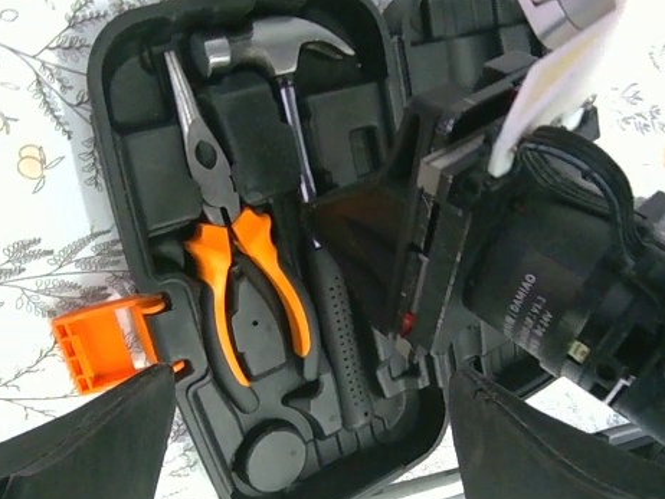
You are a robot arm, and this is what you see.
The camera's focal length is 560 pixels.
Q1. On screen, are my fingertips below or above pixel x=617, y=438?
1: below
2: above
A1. 2

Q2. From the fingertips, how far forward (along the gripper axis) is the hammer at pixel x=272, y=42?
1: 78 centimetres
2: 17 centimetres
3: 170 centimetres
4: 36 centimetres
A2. 2

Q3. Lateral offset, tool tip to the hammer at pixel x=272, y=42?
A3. 2 centimetres left

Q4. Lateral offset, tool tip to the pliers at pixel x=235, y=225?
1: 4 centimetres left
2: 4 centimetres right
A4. 1

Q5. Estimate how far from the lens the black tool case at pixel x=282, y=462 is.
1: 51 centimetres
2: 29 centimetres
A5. 2

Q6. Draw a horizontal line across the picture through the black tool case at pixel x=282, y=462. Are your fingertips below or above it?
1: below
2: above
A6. 2

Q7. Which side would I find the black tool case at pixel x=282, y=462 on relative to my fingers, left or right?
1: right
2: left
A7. 2

